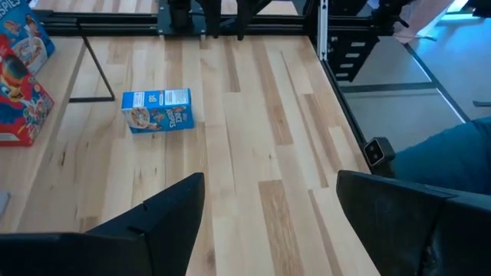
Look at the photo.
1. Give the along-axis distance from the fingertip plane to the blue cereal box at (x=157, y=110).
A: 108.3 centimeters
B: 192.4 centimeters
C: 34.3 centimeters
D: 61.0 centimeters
C
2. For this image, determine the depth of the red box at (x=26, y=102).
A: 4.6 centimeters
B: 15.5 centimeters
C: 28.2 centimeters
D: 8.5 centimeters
C
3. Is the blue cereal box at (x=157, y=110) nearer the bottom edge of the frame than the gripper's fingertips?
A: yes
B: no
B
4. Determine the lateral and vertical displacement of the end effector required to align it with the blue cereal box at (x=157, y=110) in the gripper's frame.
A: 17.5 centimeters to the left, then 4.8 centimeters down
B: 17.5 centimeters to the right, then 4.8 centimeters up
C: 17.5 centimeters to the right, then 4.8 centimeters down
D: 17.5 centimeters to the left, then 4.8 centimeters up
A
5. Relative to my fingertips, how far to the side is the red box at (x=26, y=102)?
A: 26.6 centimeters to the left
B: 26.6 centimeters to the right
A
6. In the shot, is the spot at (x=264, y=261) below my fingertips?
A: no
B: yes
B
